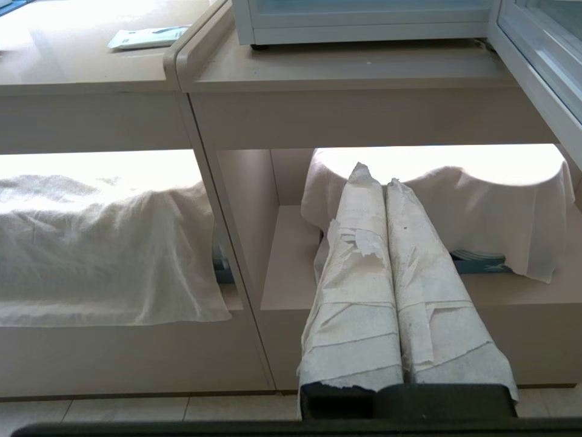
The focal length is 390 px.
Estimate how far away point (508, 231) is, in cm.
78.5
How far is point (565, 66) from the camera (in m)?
0.343
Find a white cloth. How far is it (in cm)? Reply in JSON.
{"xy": [494, 190], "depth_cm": 74.0}
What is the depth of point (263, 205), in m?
0.897
